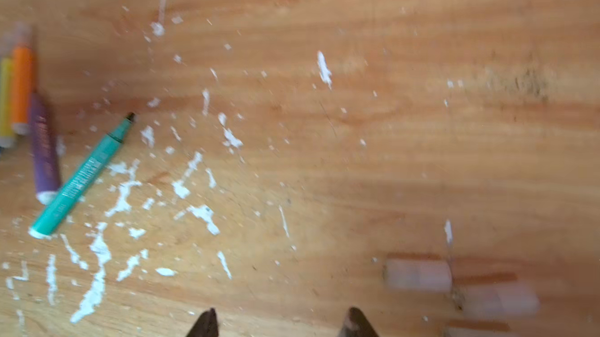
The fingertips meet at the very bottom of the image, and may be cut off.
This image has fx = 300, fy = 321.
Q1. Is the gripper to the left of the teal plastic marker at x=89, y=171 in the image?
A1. no

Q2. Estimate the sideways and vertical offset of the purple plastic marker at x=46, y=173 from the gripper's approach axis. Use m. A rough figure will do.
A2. 0.21 m left and 0.05 m down

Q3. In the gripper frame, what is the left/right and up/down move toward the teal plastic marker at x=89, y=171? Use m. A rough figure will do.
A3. 0.16 m left and 0.04 m down

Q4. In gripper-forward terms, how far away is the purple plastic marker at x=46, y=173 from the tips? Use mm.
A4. around 173 mm

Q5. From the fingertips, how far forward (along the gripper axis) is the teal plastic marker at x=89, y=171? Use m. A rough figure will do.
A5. around 0.16 m

